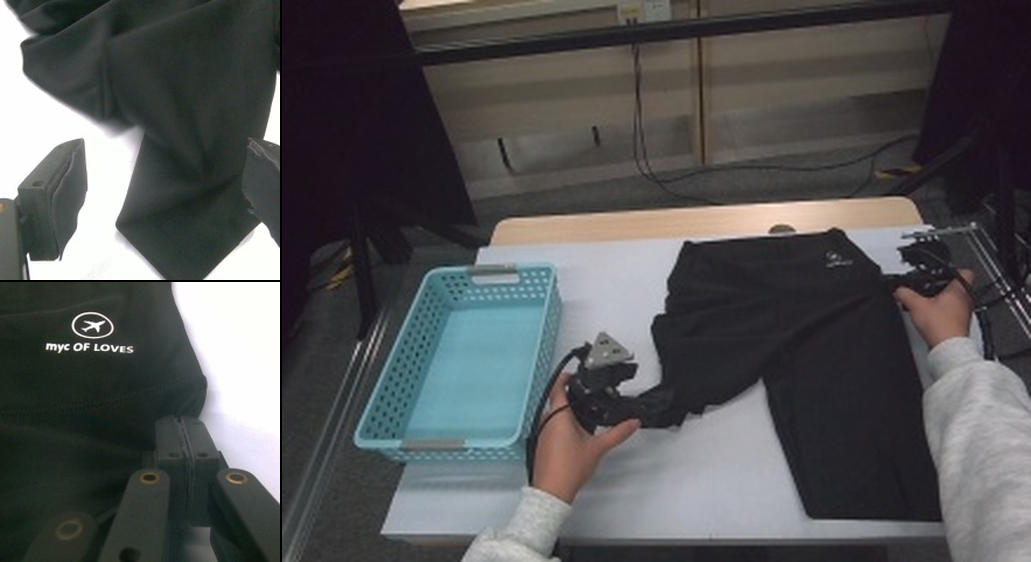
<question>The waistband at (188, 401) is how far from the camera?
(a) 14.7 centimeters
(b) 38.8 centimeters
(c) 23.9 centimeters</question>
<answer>a</answer>
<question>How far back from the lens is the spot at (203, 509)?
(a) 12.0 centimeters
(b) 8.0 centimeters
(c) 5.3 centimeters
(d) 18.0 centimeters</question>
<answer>b</answer>
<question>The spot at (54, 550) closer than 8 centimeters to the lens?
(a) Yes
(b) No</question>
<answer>a</answer>
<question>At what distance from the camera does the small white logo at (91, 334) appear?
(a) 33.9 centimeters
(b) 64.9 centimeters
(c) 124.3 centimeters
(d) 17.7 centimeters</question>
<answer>d</answer>
